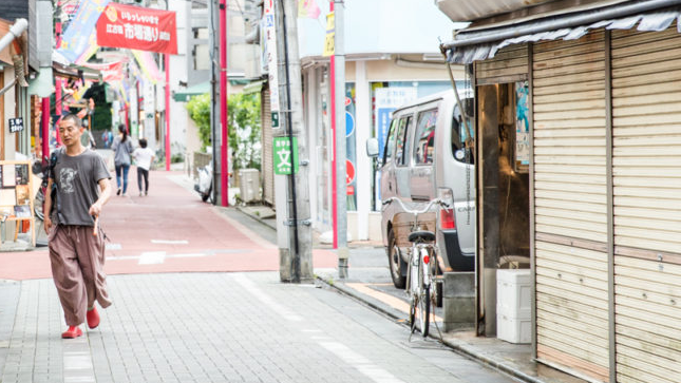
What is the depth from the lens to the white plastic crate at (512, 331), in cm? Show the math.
Edge pixels: (496, 329), (531, 329)
True size across the view: about 31.3 cm
Apparent size = 531 - 496 = 35 px
Focal length: about 1280 px
Distance = focal length * true size / apparent size = 1280 * 31.3 / 35 = 1144.7 cm
